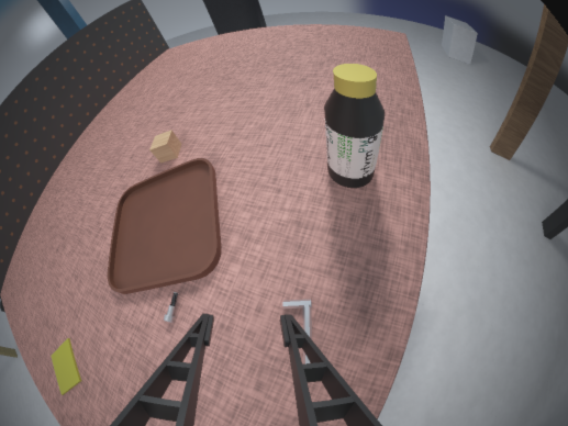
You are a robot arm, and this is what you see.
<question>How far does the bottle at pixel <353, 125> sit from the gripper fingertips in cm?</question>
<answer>14.1 cm</answer>
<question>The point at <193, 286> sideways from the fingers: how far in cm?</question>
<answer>left by 4.9 cm</answer>
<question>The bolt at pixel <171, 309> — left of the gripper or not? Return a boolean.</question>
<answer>true</answer>
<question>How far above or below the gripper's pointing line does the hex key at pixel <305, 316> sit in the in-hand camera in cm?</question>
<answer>down by 3.0 cm</answer>
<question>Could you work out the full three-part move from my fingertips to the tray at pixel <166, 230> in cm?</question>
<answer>left by 8.7 cm, up by 0.5 cm and forward by 13.1 cm</answer>
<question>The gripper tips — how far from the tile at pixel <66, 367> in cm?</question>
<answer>28.3 cm</answer>
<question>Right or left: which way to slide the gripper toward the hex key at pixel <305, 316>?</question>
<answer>right</answer>
